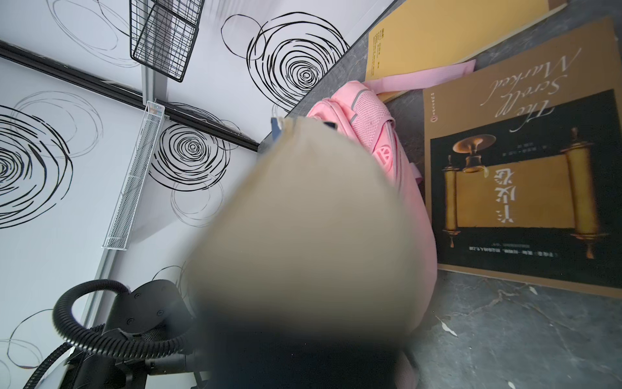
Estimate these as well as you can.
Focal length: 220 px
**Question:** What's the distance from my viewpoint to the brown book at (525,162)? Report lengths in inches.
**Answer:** 7.8 in

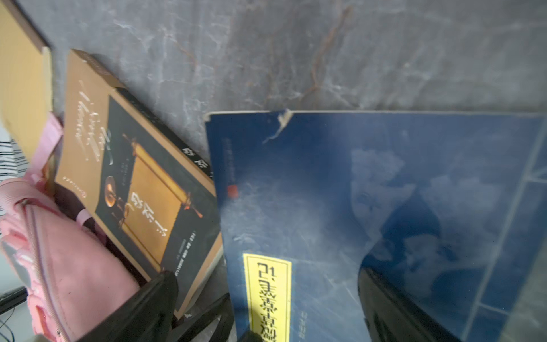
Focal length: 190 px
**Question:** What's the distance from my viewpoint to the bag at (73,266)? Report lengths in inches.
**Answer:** 7.8 in

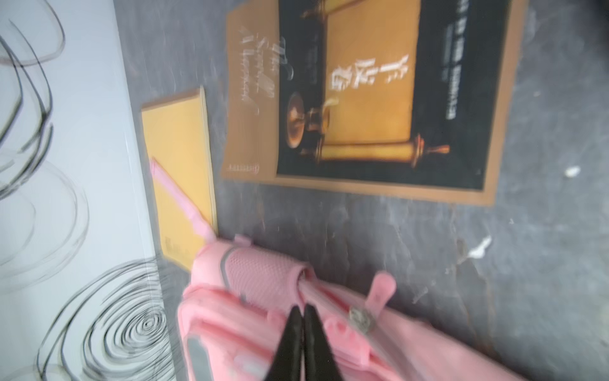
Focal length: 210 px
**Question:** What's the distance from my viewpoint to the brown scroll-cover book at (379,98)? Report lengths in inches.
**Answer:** 5.3 in

